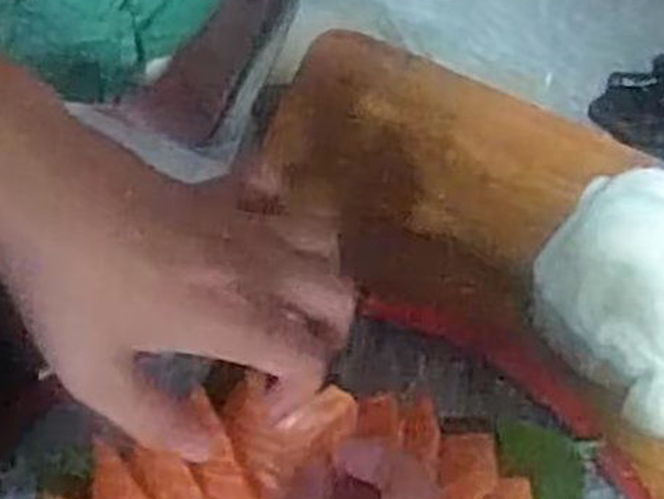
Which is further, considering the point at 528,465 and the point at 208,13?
the point at 208,13

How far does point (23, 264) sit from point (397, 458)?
157 millimetres

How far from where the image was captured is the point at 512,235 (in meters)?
0.518

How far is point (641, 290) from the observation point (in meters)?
0.482

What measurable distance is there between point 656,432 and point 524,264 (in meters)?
0.096

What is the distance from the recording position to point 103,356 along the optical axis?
374 mm

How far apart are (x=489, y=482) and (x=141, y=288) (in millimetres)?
161

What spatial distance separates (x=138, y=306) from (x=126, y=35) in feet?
2.040

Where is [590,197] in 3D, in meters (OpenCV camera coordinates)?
(0.121, -0.025, 0.502)

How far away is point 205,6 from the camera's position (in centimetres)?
94.6

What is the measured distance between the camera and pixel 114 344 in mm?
373

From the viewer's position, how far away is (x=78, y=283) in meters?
0.366

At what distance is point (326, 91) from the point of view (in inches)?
20.60

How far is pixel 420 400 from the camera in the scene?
16.96 inches

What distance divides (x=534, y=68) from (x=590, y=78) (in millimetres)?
30

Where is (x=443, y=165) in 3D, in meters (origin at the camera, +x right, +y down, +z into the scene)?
(0.055, -0.041, 0.522)

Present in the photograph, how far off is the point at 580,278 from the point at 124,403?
0.734 ft

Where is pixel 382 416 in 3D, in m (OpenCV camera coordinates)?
(0.020, 0.064, 0.424)

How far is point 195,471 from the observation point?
0.427 meters
